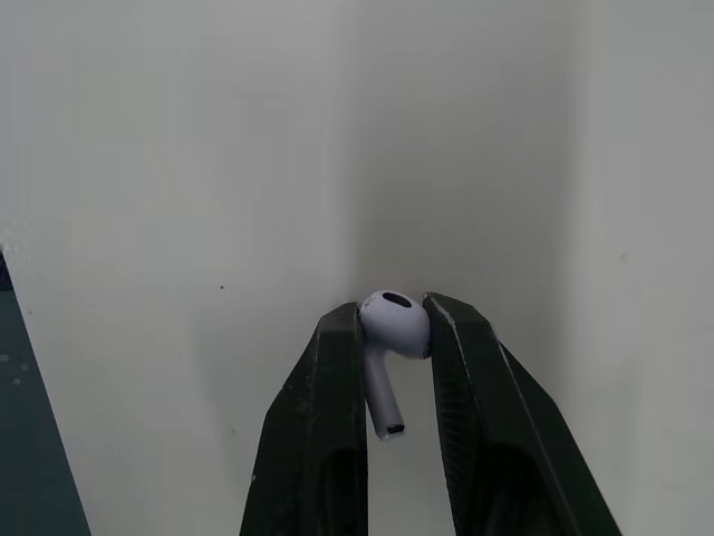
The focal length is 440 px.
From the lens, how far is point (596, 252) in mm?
99

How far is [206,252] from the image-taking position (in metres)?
0.100

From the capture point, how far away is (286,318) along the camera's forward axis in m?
0.105

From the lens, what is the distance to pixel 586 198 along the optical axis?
0.312ft

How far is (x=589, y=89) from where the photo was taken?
0.291ft

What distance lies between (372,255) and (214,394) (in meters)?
0.054

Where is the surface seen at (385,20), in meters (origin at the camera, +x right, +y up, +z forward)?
(0.005, 0.049, 0.085)

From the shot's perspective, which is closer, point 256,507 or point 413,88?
point 256,507

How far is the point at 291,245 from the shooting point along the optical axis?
100 mm

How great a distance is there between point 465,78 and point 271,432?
0.076 meters

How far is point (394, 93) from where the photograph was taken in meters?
0.089

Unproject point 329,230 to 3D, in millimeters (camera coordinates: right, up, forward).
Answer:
(-7, 9, 99)

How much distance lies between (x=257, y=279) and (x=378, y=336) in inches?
1.28

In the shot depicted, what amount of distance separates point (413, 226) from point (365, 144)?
2.1 centimetres

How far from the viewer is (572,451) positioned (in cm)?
6.0

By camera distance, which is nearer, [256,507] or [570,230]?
[256,507]

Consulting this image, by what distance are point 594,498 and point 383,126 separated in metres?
0.074

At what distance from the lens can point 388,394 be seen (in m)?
0.086

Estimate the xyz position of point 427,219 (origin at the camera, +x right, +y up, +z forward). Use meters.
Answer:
(0.015, 0.011, 0.097)

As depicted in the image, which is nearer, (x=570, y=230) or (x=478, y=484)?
(x=478, y=484)
